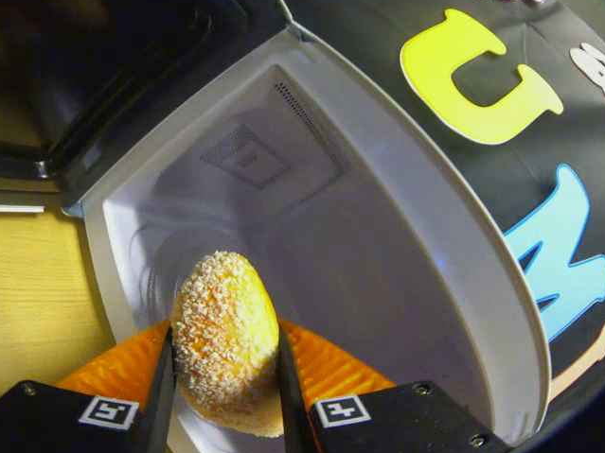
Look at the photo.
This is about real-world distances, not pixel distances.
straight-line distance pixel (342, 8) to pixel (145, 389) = 79.7 cm
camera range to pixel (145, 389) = 7.8 cm
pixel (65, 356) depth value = 13.5 cm
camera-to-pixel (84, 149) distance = 16.1 cm
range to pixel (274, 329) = 12.6 cm
